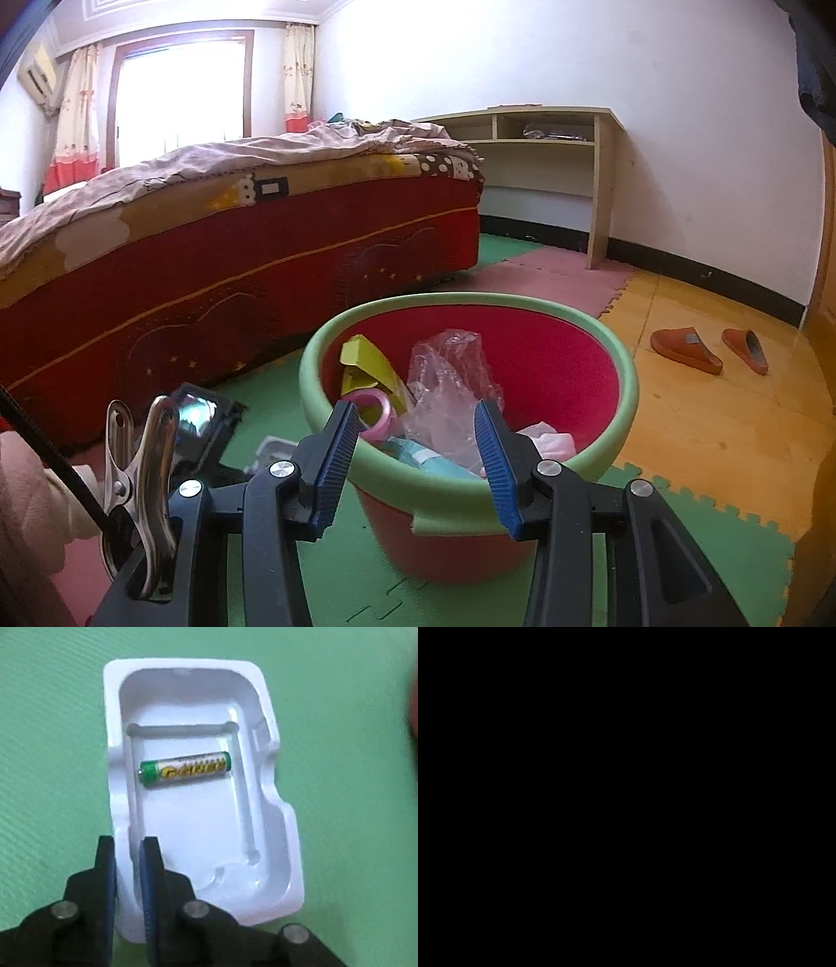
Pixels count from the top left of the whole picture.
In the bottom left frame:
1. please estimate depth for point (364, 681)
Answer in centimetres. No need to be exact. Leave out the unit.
20
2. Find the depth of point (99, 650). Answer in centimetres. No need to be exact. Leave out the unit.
16
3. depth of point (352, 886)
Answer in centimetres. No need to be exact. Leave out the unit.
16
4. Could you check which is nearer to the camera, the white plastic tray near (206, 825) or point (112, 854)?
point (112, 854)
